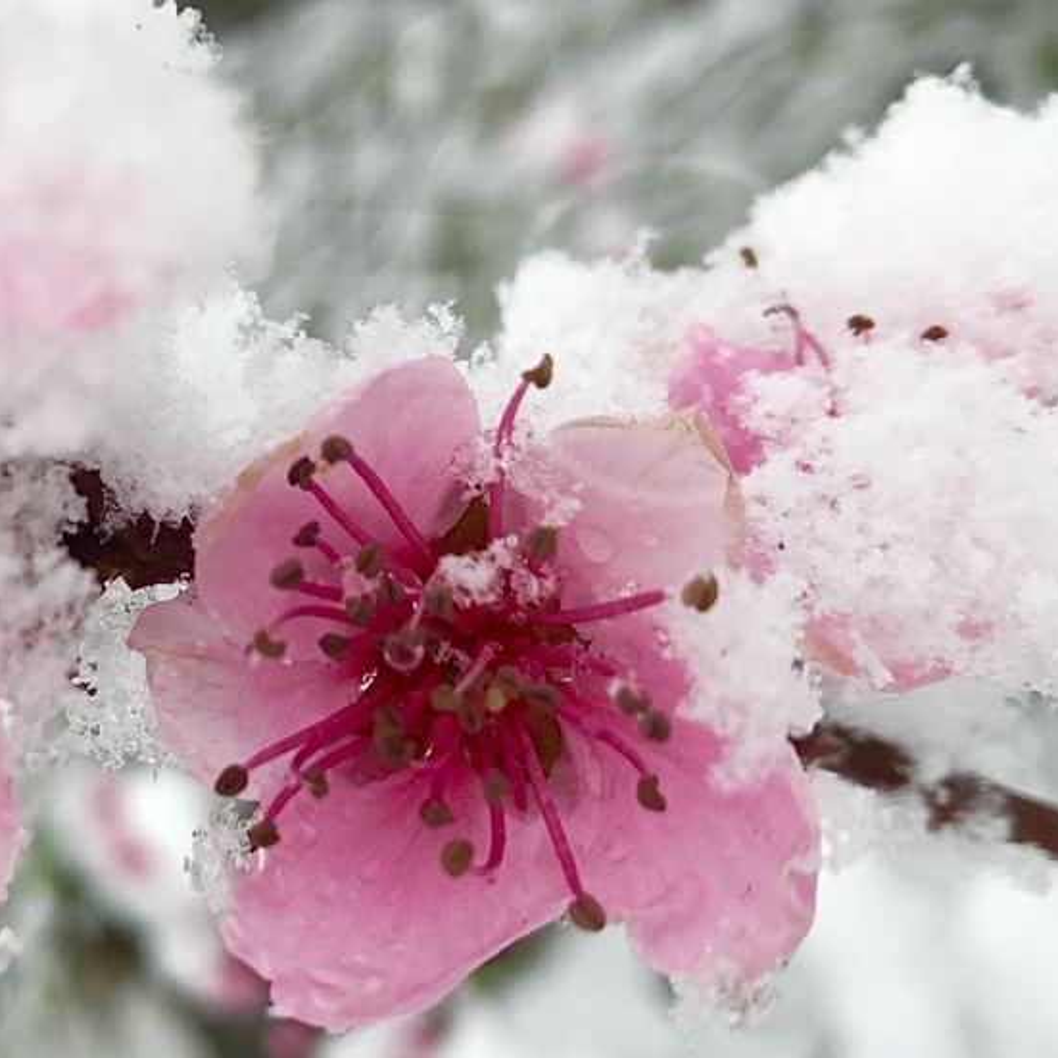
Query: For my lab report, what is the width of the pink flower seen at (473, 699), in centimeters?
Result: 3.2 cm
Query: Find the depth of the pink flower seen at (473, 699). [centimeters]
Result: 9.3 cm
